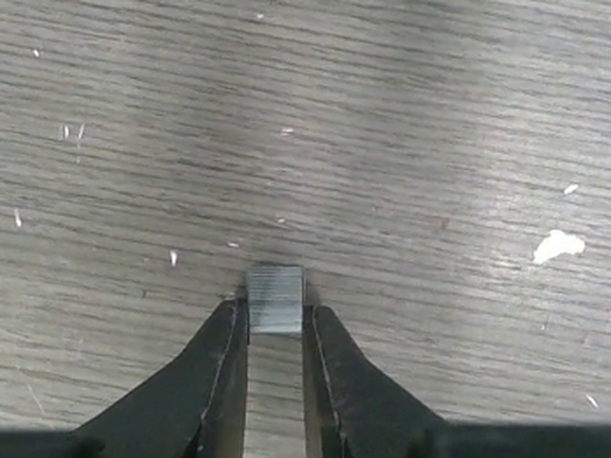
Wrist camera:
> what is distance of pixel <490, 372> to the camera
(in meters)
Estimated at 0.156 m.
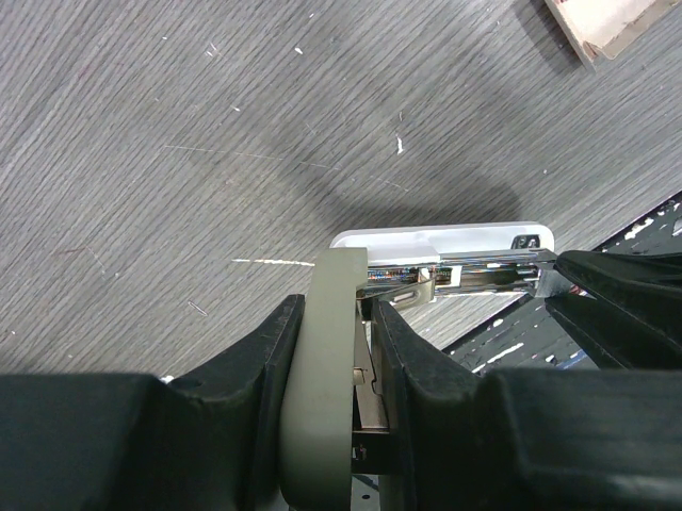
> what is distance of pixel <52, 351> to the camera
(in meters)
Estimated at 0.231 m.
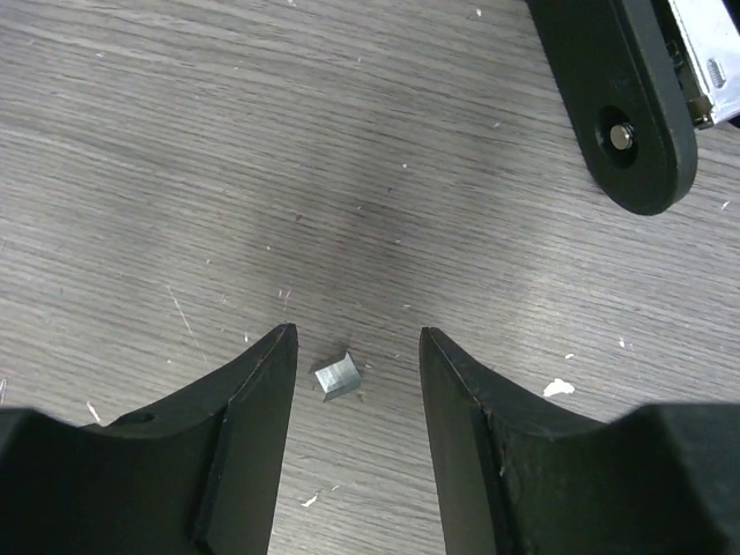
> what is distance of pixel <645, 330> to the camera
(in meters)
Estimated at 0.159 m.
